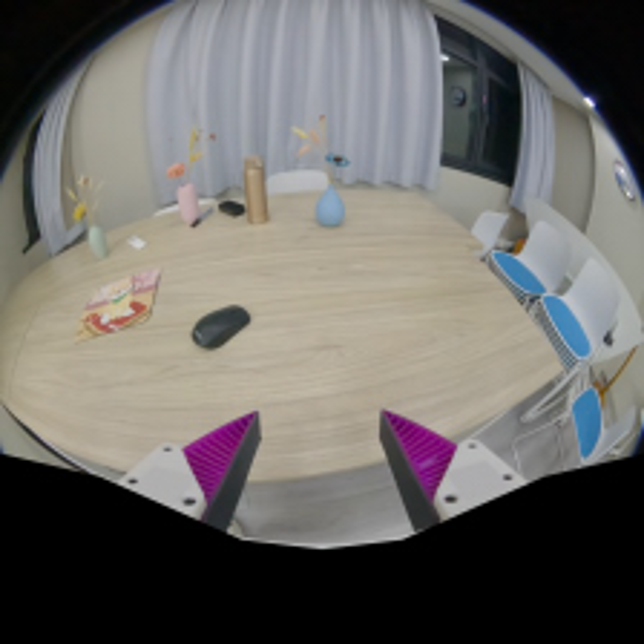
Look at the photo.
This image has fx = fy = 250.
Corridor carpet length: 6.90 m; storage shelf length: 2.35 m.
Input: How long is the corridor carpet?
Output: The corridor carpet is 6.90 m long.
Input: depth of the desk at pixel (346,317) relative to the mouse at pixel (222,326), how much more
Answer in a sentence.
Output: The desk at pixel (346,317) is 6.1 cm farther back.
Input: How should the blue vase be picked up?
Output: Gently around its body, keeping it upright.
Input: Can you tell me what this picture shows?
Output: A gripper faces a wooden table holding a black computer mouse, a colourful printed item, small vases of flowers and a tall tan container, with curtains behind and chairs to the right.
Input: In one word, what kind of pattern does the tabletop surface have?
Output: Woodgrain
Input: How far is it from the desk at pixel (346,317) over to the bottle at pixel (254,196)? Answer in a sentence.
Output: My estimate is 47.5 cm.
